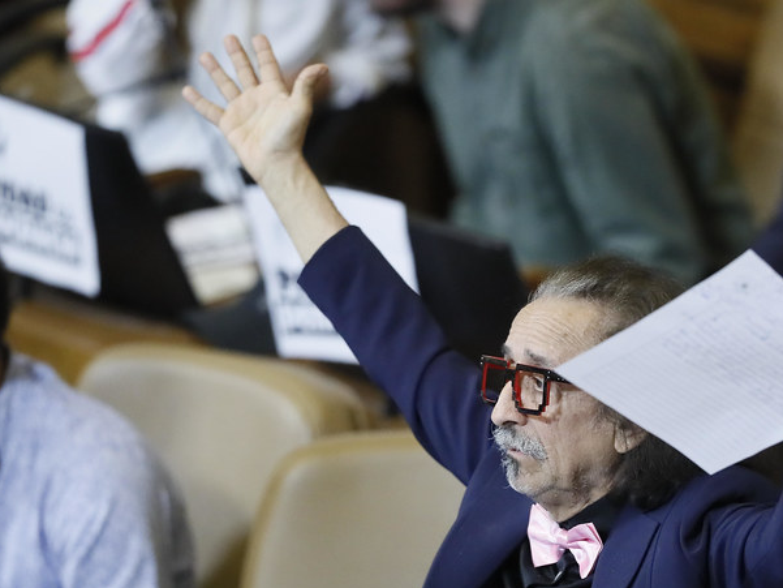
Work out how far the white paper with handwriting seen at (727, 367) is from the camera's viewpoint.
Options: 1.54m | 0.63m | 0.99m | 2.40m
2.40m
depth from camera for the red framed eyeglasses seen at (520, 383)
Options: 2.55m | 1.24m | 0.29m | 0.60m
2.55m
